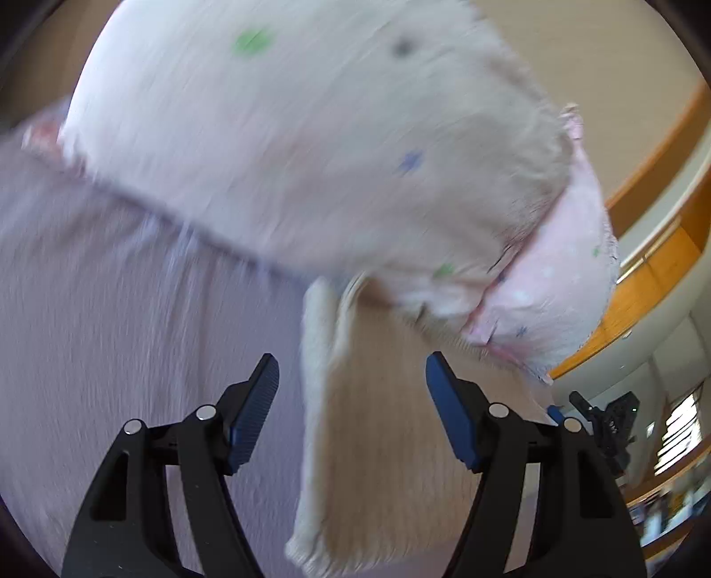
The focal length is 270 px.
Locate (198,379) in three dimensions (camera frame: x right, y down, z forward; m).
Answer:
(-0.078, 0.043, 0.119)

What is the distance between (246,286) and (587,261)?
398mm

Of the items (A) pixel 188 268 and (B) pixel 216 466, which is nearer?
(B) pixel 216 466

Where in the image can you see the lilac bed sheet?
(111, 320)

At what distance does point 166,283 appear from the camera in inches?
5.28

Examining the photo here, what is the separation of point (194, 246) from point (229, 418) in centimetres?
13.7

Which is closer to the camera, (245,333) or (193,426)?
(193,426)

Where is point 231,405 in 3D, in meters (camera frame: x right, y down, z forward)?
(-0.039, 0.035, 0.078)

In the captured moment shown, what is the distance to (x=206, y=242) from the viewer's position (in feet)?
0.571

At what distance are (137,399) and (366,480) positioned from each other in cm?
13.4

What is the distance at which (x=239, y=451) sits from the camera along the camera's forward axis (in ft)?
0.222

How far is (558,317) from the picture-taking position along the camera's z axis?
1.044ft

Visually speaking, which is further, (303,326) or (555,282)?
(555,282)

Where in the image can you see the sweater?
[378, 445]

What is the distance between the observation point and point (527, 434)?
6.7 cm

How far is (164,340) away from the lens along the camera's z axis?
116 millimetres

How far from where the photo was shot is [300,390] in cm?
15.8

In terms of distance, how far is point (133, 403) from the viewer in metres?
0.088

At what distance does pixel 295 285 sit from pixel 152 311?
11.2 centimetres
